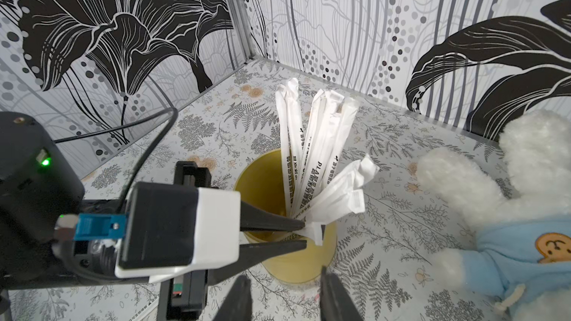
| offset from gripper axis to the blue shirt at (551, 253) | right: 26.4 centimeters, then down: 11.8 centimeters |
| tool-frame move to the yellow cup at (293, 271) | right: 0.7 centimeters, then down: 17.2 centimeters, then forward: 14.3 centimeters |
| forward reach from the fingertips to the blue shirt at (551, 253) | 12.1 centimeters |
